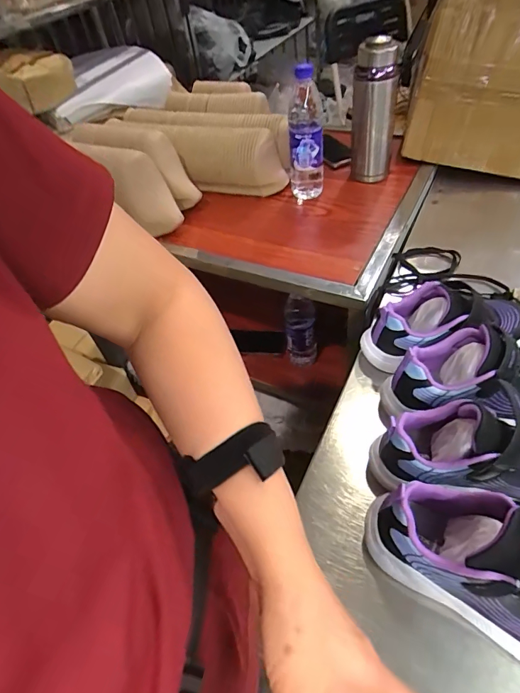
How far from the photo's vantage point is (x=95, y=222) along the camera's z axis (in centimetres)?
22.8

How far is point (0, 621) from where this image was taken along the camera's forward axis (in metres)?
0.16

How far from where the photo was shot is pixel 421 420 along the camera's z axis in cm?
43.6

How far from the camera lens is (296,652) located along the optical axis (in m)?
0.22

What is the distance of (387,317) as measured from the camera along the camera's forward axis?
497mm

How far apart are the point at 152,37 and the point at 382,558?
8.375ft

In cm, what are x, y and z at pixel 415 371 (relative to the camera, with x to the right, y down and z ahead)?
(16.8, 2.7, 44.6)

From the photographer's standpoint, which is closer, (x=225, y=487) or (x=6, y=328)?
(x=6, y=328)

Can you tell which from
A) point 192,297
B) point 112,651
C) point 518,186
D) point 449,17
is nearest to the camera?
point 112,651

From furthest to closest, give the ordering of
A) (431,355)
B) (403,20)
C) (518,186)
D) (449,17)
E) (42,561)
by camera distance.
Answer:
1. (403,20)
2. (518,186)
3. (449,17)
4. (431,355)
5. (42,561)

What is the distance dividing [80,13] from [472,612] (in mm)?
2756

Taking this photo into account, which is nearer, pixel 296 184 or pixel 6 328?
pixel 6 328

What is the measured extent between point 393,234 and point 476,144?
12.69 inches

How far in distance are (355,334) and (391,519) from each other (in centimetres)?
33.7

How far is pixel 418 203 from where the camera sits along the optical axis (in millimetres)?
766

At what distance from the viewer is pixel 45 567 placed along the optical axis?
0.18 metres

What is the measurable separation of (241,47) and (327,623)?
2.44 meters

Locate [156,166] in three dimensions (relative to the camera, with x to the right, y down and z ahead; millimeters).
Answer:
(-195, -342, 778)

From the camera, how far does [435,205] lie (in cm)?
81.0

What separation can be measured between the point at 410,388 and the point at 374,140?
54.7 cm

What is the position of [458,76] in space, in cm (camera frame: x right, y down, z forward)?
(35.4, -48.1, 72.1)

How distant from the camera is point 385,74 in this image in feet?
2.29
